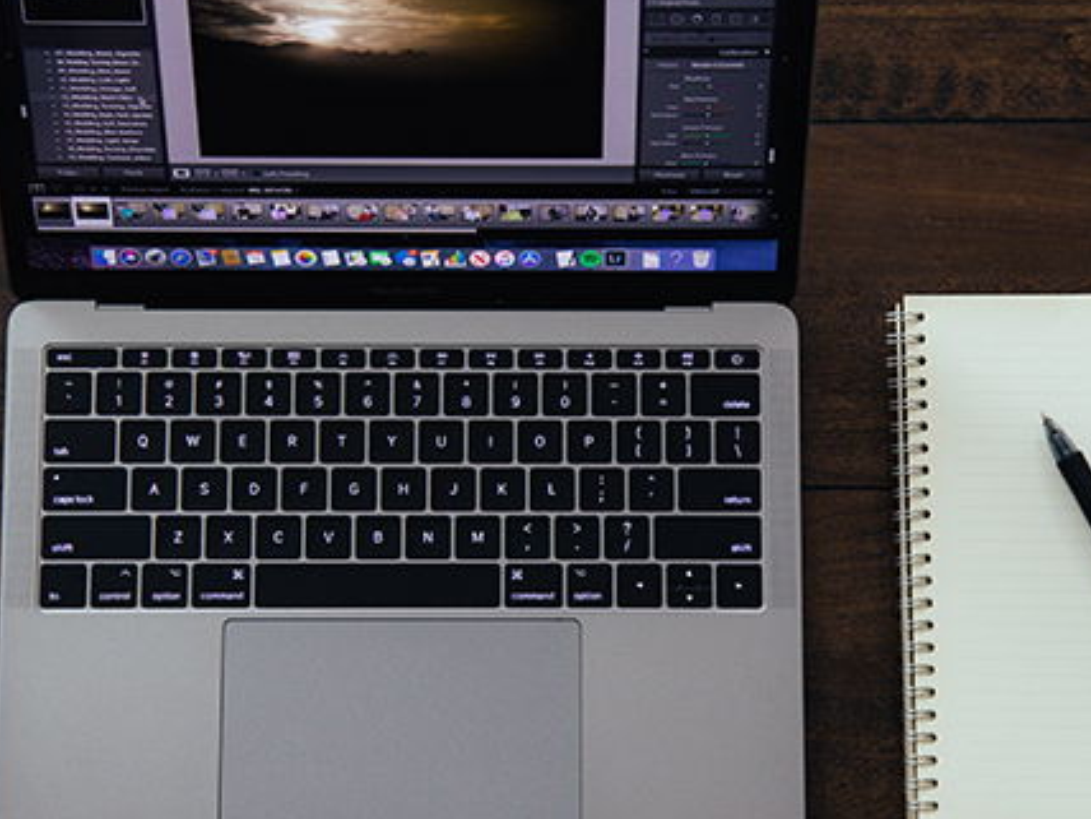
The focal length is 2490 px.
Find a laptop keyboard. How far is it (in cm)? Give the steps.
Pixel: (401, 475)
Edge pixels: (44, 475), (758, 475)
Size in pixels = 758 - 44 = 714 px
True size ~ 26.9 cm
Depth = focal length * true size / size in pixels = 2490 * 26.9 / 714 = 93.8 cm
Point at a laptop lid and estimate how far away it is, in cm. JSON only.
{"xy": [398, 65], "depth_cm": 90.8}
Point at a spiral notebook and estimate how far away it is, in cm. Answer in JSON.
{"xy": [1059, 603], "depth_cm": 94.4}
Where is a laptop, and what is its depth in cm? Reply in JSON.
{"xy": [398, 340], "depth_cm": 95.1}
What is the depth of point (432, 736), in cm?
92.6
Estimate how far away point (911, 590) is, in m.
0.95
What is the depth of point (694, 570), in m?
0.93
